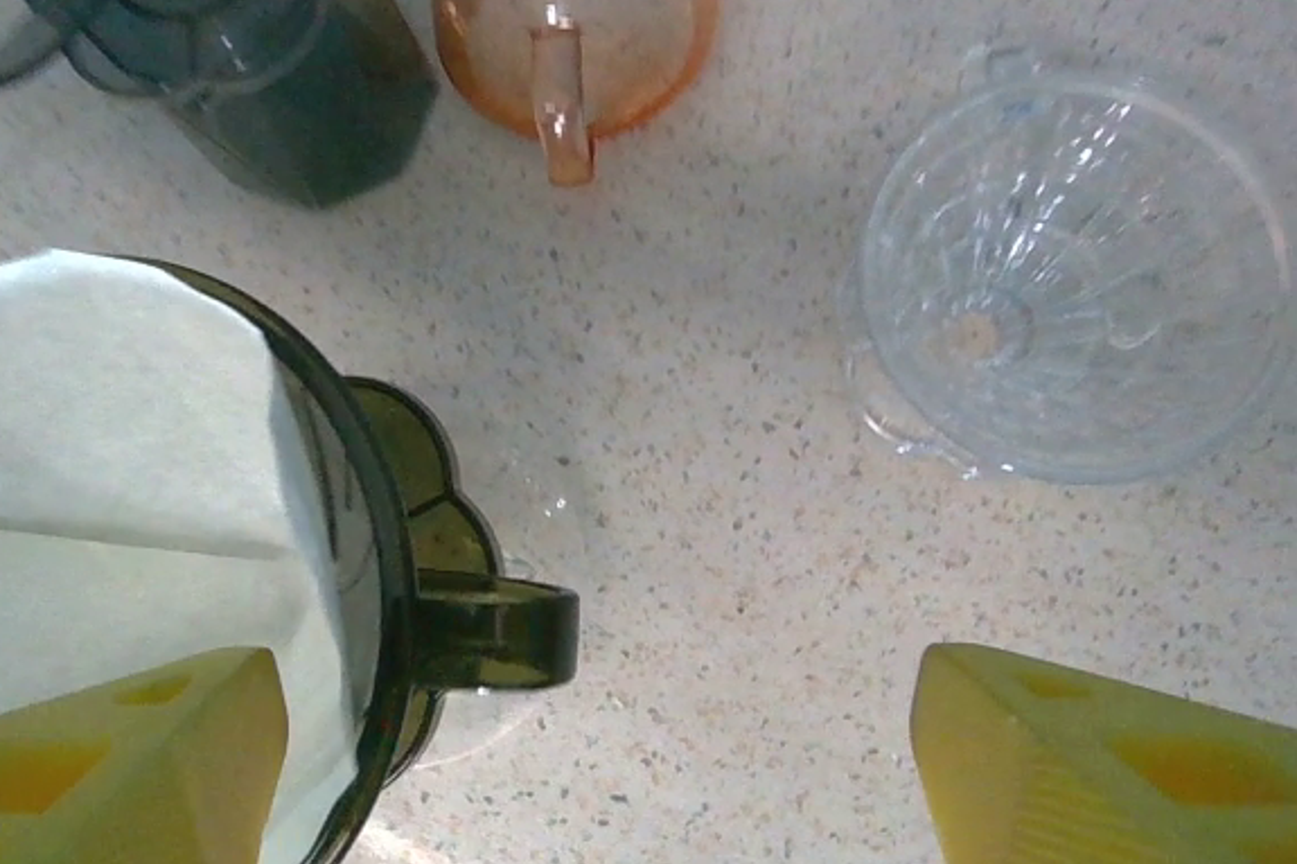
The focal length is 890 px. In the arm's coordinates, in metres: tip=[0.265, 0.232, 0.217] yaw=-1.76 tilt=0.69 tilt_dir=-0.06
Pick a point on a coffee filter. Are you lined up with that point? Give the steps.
Coffee filter: pixel (62, 422)
Where the gripper would land if lowered vertically: (659, 603)
Gap right in the image ~ -0.088 m
Gap up in the image ~ 0.035 m
Image right, in the arm's axes = (cos(yaw), sin(yaw)) = (cos(-1.76), sin(-1.76)) = (-0.188, -0.982)
Image up, in the arm's axes = (-sin(yaw), cos(yaw)) = (0.982, -0.188)
Move = gap right * image right + gap up * image up = -0.088 * (-0.188, -0.982) + 0.035 * (0.982, -0.188) = (0.051, 0.080) m
Goal = tip + move = (0.265, 0.232) + (0.051, 0.080) = (0.316, 0.312) m
Length of the move = sqrt(0.051**2 + 0.080**2) = 0.095 m
Lined up (within 0.02 m)? 0.095 >= 0.02, so no
